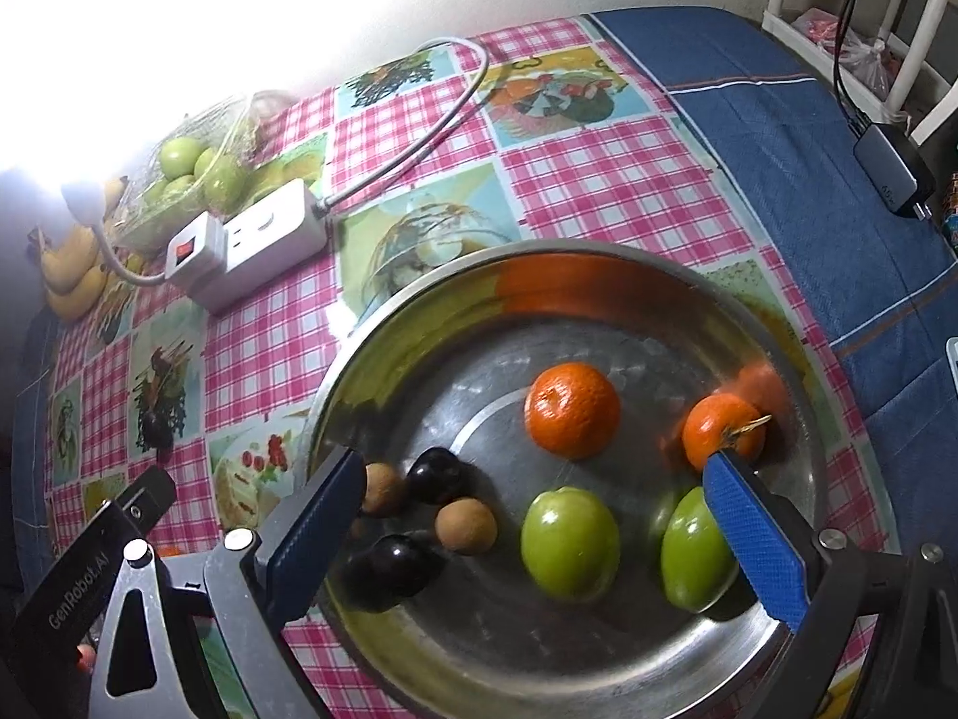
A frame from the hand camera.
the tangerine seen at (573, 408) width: 38mm.
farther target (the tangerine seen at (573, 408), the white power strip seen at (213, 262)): The white power strip.
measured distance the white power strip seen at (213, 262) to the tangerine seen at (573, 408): 241mm.
